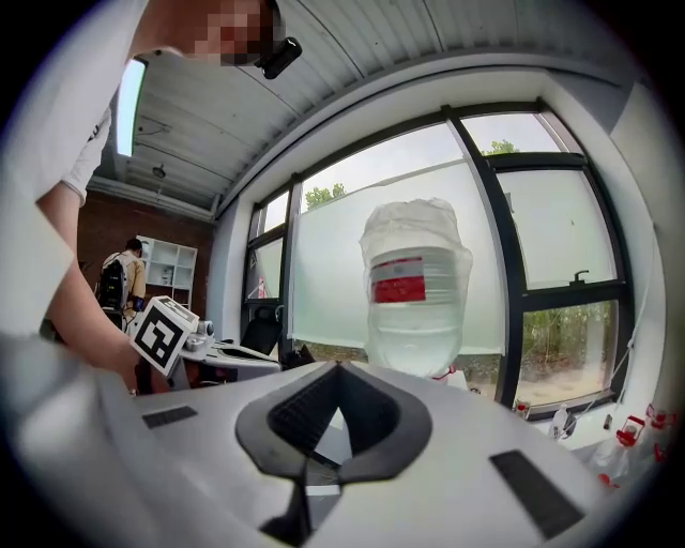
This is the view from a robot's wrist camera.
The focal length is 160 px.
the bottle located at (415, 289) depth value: 33cm
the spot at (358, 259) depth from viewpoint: 116cm
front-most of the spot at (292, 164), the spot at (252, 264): the spot at (292, 164)
